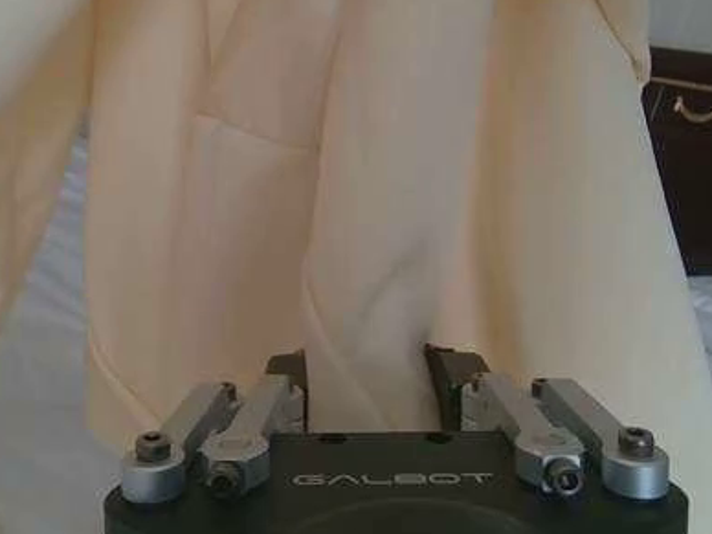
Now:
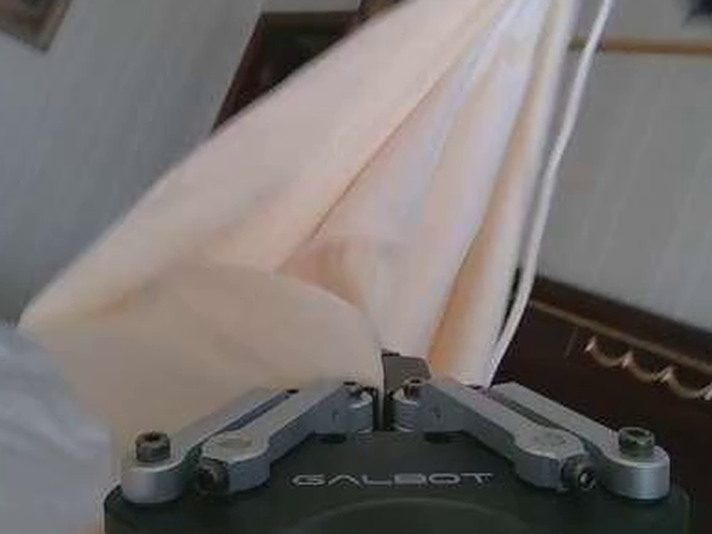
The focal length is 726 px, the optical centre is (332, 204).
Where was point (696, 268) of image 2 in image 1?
out of view
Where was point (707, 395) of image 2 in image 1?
out of view
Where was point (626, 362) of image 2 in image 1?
out of view
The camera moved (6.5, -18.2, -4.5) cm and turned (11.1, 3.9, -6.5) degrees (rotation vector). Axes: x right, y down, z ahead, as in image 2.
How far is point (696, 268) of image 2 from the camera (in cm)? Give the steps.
In image 1: out of view, so can't triangulate
Depth by eye ≈ 190.0 cm
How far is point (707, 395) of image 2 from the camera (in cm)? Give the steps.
In image 1: out of view, so can't triangulate
Depth by eye ≈ 173.9 cm
